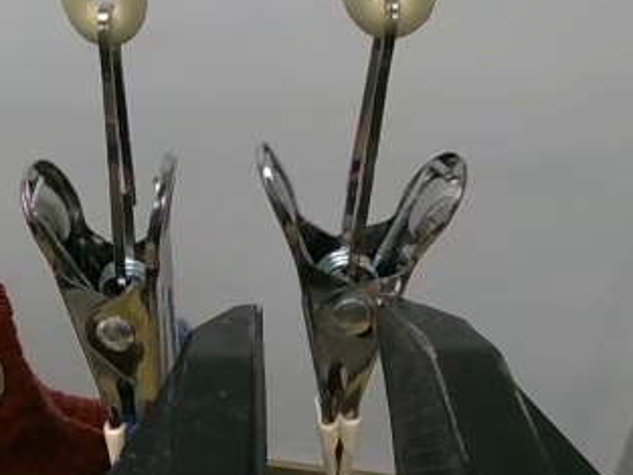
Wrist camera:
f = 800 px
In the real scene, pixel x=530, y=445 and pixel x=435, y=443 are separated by 1 centimetre, point to point.
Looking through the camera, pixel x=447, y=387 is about 8 centimetres away.
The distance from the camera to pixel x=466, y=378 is 8 centimetres.
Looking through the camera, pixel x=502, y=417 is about 8 centimetres away.
